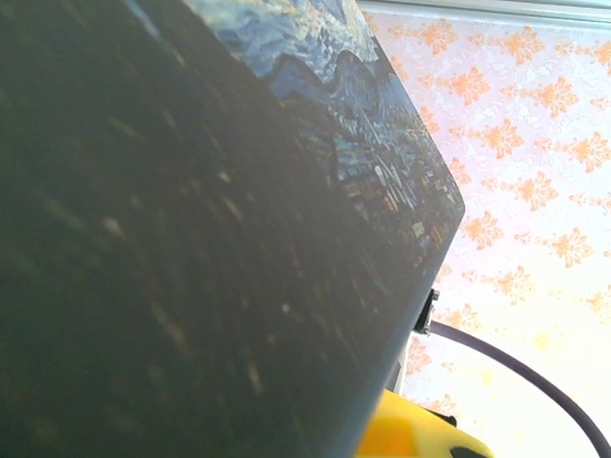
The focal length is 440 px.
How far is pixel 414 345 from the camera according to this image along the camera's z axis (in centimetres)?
67.8

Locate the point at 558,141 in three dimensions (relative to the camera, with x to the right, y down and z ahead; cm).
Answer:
(37.3, -12.9, 65.2)

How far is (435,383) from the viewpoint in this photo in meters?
0.670

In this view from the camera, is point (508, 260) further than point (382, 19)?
No

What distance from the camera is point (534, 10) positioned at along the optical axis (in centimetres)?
64.2

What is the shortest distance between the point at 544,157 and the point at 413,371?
1.233 ft

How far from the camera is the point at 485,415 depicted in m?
0.656

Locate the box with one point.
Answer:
(162,246)

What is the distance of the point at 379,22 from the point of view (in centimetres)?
70.6

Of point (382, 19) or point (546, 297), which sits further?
point (382, 19)

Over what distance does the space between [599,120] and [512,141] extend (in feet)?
0.394

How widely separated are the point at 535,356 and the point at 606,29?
1.594ft

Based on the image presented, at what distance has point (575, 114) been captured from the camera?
2.129 feet

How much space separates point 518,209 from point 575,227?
8.1 centimetres

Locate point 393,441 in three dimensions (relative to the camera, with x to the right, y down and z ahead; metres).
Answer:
(0.014, 0.033, 0.067)

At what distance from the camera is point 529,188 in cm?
65.6

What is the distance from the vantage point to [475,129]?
2.209 feet
